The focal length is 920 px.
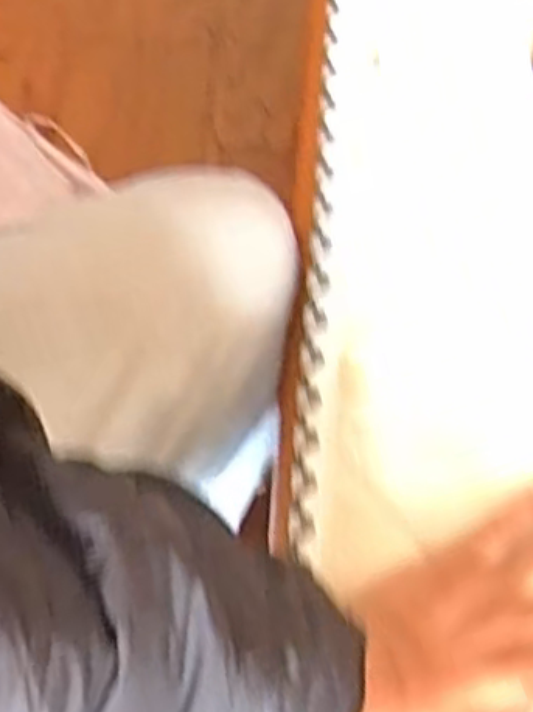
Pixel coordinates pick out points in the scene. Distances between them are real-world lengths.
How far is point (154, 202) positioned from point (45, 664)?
272mm

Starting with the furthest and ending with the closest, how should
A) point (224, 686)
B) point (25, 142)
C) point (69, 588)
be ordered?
1. point (25, 142)
2. point (224, 686)
3. point (69, 588)

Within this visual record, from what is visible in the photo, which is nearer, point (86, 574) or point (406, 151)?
point (86, 574)

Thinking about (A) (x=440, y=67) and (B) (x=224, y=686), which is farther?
(A) (x=440, y=67)

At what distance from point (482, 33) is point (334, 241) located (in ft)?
0.457

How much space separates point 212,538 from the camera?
0.320 metres

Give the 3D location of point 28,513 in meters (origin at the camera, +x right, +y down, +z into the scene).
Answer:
(-0.065, 0.043, 0.261)

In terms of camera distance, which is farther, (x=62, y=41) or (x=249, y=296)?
(x=62, y=41)

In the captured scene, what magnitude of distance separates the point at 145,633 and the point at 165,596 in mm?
12

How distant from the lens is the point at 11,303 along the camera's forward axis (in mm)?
418

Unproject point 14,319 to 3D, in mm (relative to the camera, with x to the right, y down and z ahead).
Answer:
(-111, -17, 416)

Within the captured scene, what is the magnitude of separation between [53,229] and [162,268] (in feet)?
0.199

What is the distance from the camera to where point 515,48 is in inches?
18.69

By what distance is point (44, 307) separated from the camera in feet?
1.379

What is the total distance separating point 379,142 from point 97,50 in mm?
700

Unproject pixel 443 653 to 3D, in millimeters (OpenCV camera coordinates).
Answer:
(76, 126, 397)

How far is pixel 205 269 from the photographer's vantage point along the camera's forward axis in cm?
43.8

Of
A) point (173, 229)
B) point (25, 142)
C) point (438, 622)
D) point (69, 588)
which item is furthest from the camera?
point (25, 142)

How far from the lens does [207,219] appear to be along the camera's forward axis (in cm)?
44.9

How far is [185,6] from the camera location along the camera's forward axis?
3.461ft

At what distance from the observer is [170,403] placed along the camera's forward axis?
0.432m

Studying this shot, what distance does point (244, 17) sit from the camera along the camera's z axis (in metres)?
1.034

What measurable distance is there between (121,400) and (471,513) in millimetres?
170
